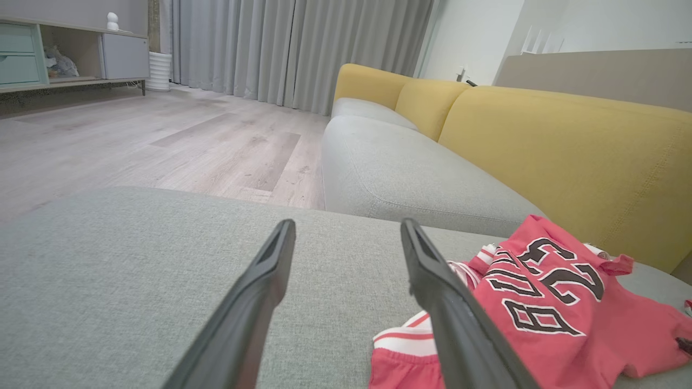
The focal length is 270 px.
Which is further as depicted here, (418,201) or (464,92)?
(464,92)

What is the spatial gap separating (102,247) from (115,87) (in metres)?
3.05

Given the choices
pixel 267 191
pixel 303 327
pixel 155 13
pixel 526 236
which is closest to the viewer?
pixel 303 327

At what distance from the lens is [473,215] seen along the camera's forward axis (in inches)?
23.87

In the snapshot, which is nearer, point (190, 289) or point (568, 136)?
point (190, 289)

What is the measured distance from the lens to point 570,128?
749 millimetres

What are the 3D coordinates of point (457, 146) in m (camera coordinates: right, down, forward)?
(0.570, -0.310, 1.360)

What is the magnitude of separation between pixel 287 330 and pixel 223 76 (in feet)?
12.22

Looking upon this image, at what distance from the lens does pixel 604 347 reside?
0.20m

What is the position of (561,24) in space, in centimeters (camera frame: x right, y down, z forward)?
(128.8, -109.6, 150.6)

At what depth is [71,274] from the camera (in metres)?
0.20

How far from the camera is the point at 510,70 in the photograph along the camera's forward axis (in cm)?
153.6

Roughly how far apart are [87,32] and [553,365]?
2.74 metres

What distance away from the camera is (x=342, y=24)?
9.960ft

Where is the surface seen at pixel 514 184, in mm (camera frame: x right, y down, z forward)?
(588, -78, 915)

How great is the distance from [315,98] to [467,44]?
6.198 ft

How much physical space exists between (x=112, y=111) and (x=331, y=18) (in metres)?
2.44

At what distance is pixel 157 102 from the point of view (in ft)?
7.08

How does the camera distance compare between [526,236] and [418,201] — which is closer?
[526,236]

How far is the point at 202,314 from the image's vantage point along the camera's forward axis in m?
0.19

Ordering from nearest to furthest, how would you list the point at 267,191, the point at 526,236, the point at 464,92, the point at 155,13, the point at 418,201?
1. the point at 526,236
2. the point at 418,201
3. the point at 267,191
4. the point at 464,92
5. the point at 155,13

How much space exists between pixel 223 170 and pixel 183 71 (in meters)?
2.71

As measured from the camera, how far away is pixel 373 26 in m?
3.06
